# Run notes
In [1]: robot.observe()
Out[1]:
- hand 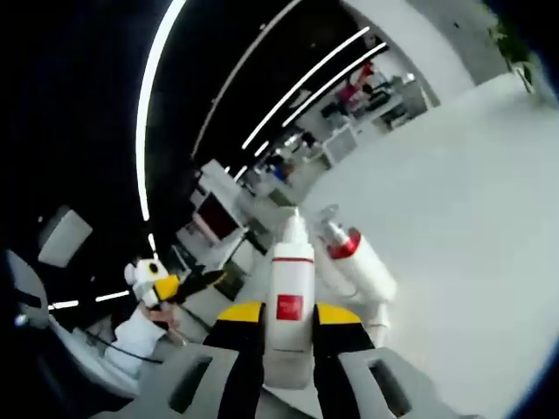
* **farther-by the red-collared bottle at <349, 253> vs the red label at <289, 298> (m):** 0.09
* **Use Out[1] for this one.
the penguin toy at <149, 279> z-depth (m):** 0.24
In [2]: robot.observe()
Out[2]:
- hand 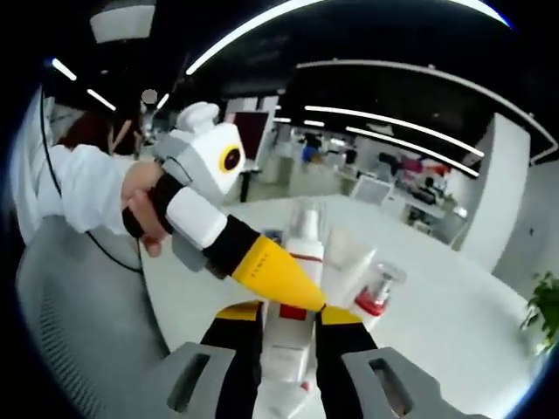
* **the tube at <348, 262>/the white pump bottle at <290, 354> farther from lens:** tube
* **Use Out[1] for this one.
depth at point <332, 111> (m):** 4.07
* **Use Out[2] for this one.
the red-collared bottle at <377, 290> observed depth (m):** 0.17
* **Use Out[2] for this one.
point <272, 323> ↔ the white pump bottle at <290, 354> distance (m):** 0.02
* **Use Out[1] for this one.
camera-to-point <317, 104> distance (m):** 4.07
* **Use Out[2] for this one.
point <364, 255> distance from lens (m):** 0.18
